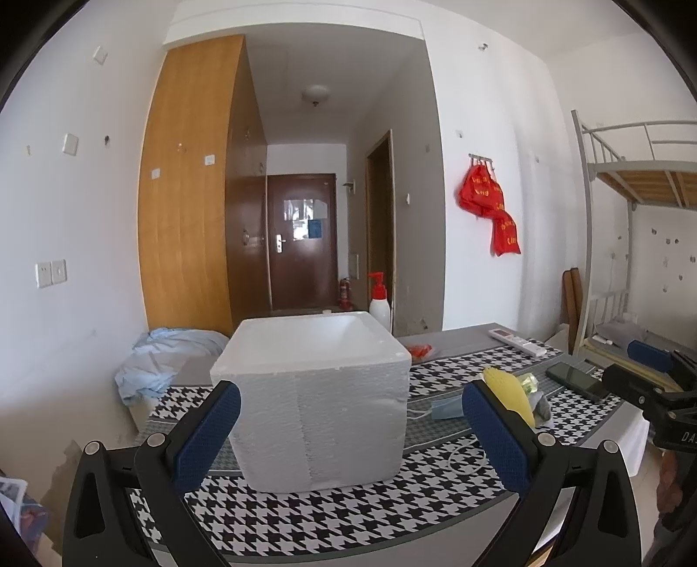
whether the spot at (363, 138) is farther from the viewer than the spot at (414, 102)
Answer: Yes
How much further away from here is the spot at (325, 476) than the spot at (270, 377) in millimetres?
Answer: ~36 millimetres
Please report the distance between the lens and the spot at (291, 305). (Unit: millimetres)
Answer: ~3977 millimetres
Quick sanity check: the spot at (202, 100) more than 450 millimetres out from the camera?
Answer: Yes
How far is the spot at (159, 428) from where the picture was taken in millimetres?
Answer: ~312 millimetres
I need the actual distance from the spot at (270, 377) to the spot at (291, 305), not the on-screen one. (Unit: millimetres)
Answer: ~3863 millimetres
